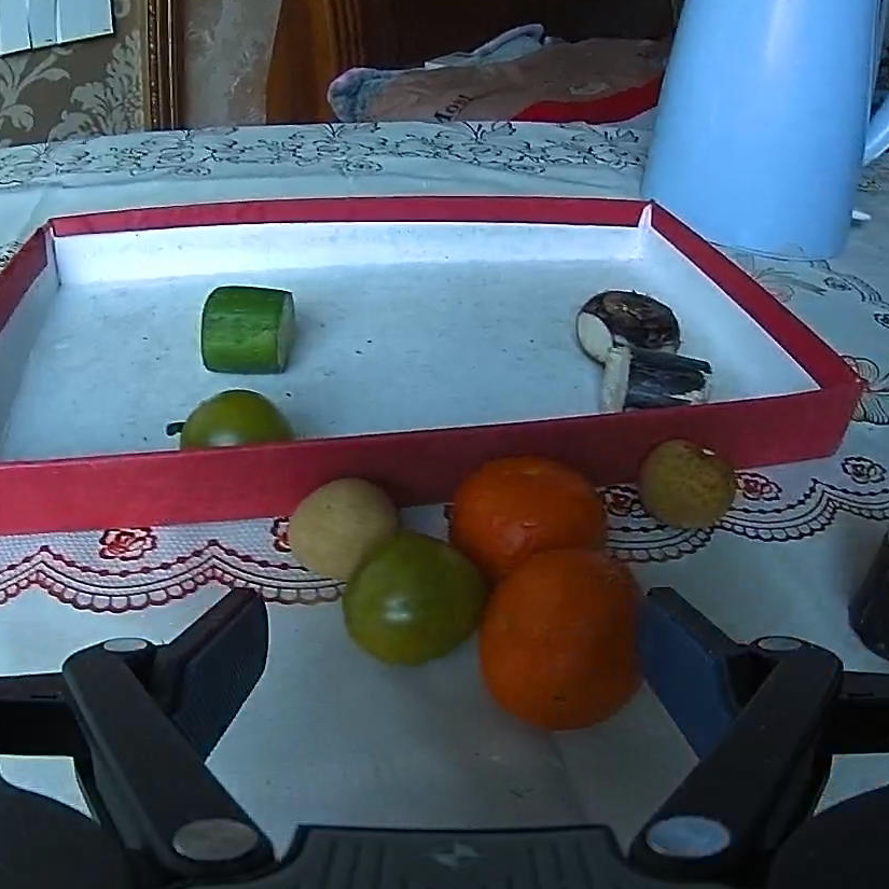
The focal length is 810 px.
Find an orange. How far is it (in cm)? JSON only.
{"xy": [560, 623], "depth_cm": 17.1}
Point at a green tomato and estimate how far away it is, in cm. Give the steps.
Location: (417, 598)
Endpoints: (364, 649), (460, 553)
Apparent span = sqrt((460 - 364)^2 + (649 - 553)^2) = 136 px
True span: about 3.4 cm
Distance from the camera = focal length * true span / apparent span = 810 * 3.4 / 136 = 20.2 cm
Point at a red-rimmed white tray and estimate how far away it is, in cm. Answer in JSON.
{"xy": [435, 311], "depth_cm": 36.3}
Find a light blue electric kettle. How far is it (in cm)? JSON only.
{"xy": [764, 126], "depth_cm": 45.3}
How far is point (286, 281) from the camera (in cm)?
37.6
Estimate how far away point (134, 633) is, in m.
0.20
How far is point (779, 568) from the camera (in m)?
0.24
